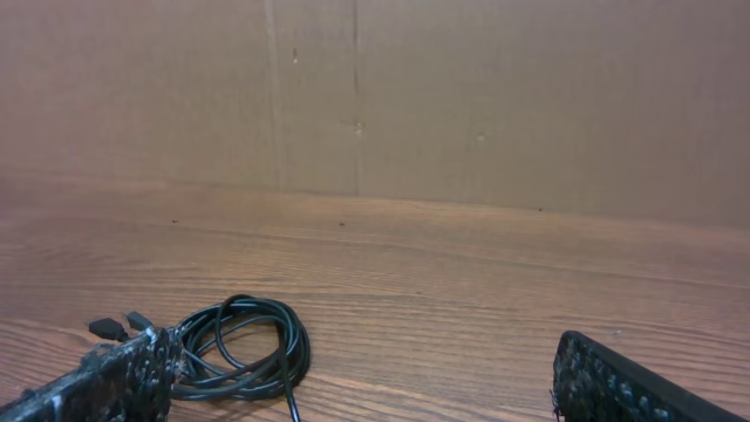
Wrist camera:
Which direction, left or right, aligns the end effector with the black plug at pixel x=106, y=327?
Left, judging by the image.
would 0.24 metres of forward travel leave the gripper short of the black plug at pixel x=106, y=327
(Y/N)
N
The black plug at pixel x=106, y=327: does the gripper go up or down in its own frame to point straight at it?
Shift down.
